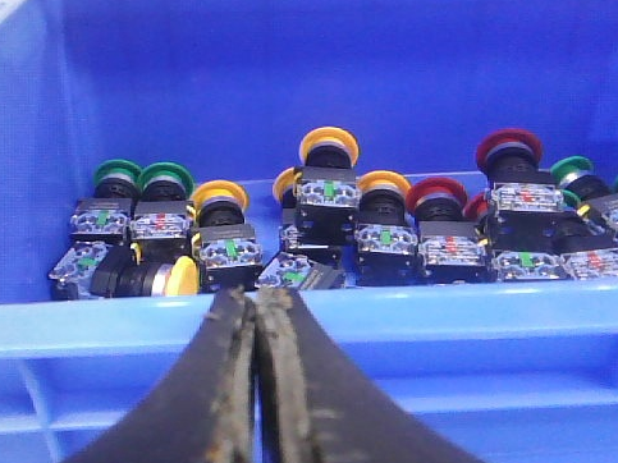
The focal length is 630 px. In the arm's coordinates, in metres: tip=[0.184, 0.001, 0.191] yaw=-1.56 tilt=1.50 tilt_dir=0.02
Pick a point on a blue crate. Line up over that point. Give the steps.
Blue crate: pixel (205, 65)
Spot straight below the gripper: (251, 381)
Error right in the picture ≈ -0.029 m
Error up in the picture ≈ 0.319 m
Picture right, in the arm's axes = (cos(yaw), sin(yaw)) = (cos(-1.56), sin(-1.56)) = (0.011, -1.000)
Picture up, in the arm's axes = (-sin(yaw), cos(yaw)) = (1.000, 0.011)
Move = error right × picture right + error up × picture up = -0.029 × (0.011, -1.000) + 0.319 × (1.000, 0.011) = (0.319, 0.033) m
New position = tip + move = (0.184, 0.001) + (0.319, 0.033) = (0.503, 0.034) m
Distance to move = √(0.319² + 0.033²) = 0.321 m
Lined up already (within 0.02 m)? 0.321 ≥ 0.02, so no
